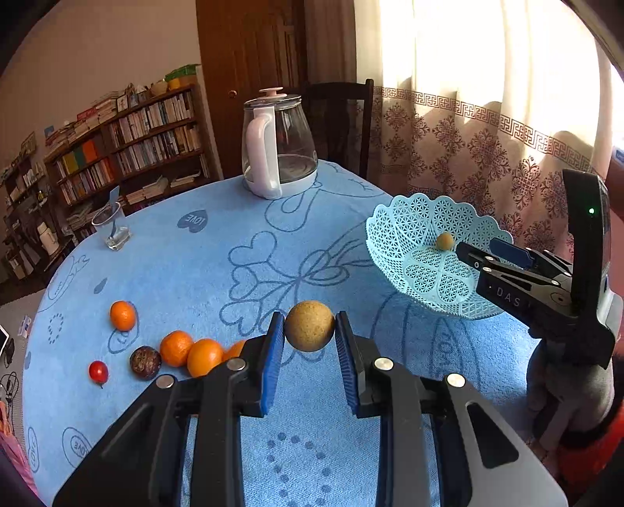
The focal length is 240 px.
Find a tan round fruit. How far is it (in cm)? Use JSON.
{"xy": [308, 328], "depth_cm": 10.9}
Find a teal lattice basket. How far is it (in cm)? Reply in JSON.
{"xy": [404, 231], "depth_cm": 32.4}
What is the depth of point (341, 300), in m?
0.266
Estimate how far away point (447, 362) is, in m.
0.194
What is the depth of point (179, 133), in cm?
144.3
